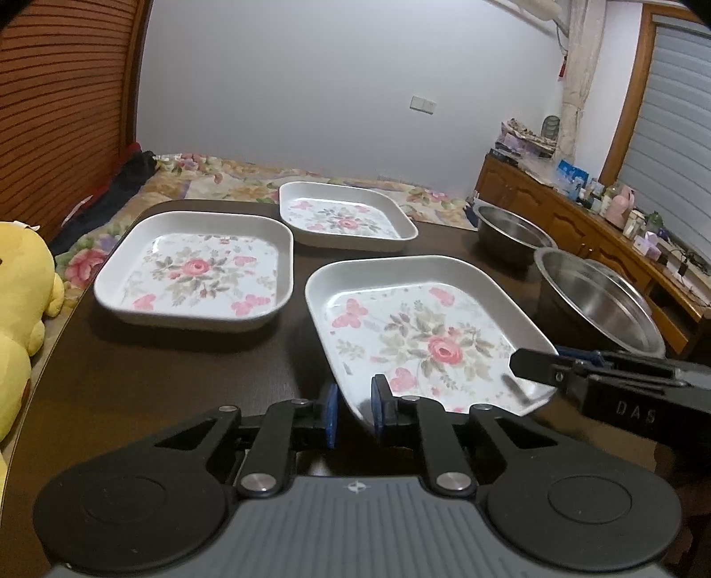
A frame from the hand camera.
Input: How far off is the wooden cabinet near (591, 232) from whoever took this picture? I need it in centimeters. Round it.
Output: Estimated at 122cm.
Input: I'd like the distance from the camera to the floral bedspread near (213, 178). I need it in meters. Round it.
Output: Estimated at 1.03m.
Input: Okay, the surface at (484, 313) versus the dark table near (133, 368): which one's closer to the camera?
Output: The dark table near (133, 368) is nearer.
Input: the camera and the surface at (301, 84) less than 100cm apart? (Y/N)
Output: N.
